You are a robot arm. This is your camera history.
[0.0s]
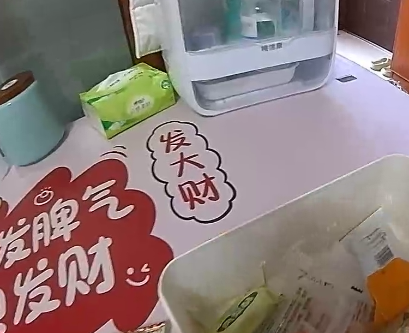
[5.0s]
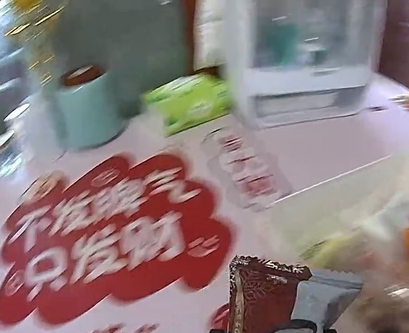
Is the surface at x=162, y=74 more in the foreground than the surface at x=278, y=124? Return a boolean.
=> False
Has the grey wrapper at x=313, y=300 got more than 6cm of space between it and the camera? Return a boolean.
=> True
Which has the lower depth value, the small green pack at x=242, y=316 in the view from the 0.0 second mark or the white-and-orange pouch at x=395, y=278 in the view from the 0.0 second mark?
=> white-and-orange pouch
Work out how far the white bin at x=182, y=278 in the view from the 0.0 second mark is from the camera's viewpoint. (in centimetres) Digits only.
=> 22.0
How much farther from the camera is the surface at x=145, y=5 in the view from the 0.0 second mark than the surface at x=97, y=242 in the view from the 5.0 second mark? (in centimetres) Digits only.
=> 8.6
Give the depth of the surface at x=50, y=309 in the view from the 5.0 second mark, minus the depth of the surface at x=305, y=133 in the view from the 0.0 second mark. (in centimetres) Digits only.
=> -11.9
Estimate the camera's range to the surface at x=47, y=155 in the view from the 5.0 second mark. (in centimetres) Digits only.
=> 57.0
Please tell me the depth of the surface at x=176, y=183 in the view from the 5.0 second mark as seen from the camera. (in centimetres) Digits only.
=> 46.2
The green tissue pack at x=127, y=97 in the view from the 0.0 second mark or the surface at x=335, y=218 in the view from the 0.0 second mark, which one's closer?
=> surface at x=335, y=218 in the view from the 0.0 second mark
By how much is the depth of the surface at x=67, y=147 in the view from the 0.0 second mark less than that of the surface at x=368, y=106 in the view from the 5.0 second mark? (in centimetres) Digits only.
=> 10.3
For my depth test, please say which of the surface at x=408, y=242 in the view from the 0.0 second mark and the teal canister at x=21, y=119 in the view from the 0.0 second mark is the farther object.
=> teal canister at x=21, y=119 in the view from the 0.0 second mark
